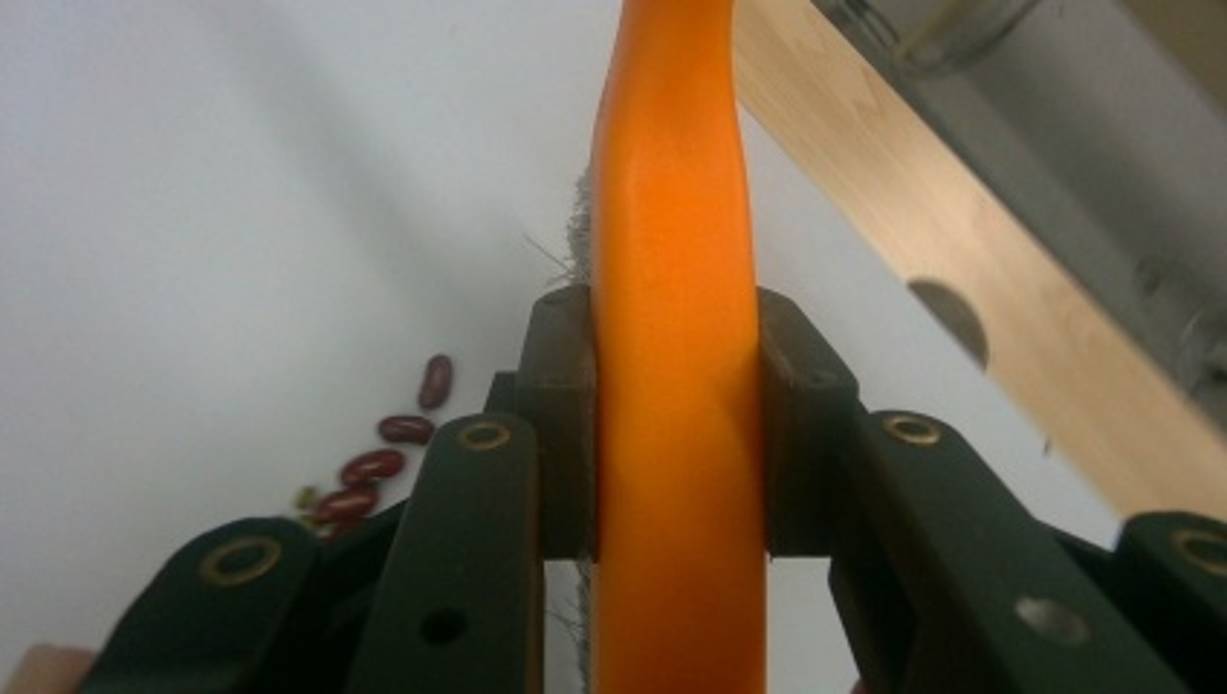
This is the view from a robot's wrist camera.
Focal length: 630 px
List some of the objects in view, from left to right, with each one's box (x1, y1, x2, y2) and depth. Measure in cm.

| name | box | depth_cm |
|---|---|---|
| red kidney bean | [315, 483, 379, 523] | 15.7 |
| red kidney bean | [339, 448, 405, 489] | 16.1 |
| red kidney bean | [376, 416, 434, 445] | 16.6 |
| red kidney bean | [417, 353, 454, 411] | 17.3 |

